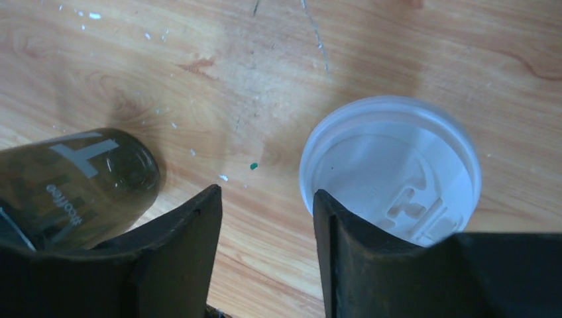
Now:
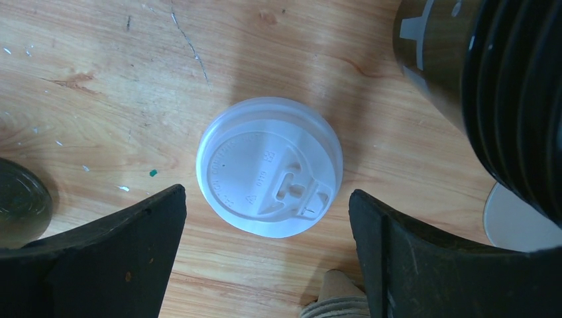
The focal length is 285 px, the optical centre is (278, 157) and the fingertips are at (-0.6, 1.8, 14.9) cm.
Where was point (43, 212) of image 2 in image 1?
[152, 188]
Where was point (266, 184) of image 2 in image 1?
[379, 197]
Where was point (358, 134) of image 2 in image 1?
[509, 153]
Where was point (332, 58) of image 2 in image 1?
[491, 52]
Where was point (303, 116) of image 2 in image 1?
[439, 123]
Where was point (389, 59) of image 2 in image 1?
out of view
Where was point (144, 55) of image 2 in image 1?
[265, 42]
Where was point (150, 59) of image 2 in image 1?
[270, 46]
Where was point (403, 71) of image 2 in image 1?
out of view
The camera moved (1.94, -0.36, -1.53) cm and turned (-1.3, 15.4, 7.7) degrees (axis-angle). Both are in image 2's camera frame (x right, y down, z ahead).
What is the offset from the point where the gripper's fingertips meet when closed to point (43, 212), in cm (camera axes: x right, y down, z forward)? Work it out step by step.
Same point in image 1: (152, 188)
Lens distortion: small
Without the rotation = (152, 188) rotated by (1.3, -15.4, -7.7) degrees = (52, 212)
Shift in x = 52 - 43 = 9 px, too small to triangulate
Depth by eye ~ 18.0 cm
Right of the camera ~ -15.0 cm
Down from the camera ~ 3.5 cm
Offset = (right, down, depth) - fingertips = (-15.0, 3.5, 18.0) - (-0.6, 1.8, 14.9) = (-14.4, 1.7, 3.1) cm
Would the fingertips close on that exact spot? no
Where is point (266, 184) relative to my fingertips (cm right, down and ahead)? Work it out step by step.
Same point in image 1: (379, 197)
Lens distortion: small
Without the rotation = (379, 197) rotated by (1.3, -15.4, -7.7) degrees = (302, 180)
Shift in x = 302 - 266 = 36 px
Pixels from centre = 302 - 278 = 24 px
Depth = (focal length * move right - pixels from centre * move ahead) / shift = (285 * 1.94 - 24 * (-1.53)) / 36 = (552.9 - (-36.72)) / 36 = 589.62 / 36 = 16.4 cm
Right of the camera = (x - centre x) * depth / focal length = (266 - 278) * 16.4 / 285 = -0.7 cm
Down from the camera = (y - centre y) * depth / focal length = (184 - 157) * 16.4 / 285 = 1.6 cm
Offset = (right, down, depth) - fingertips = (-0.7, 1.6, 16.4) - (-0.6, 1.8, 14.9) = (-0.1, -0.2, 1.5) cm
Would the fingertips close on that exact spot? maybe
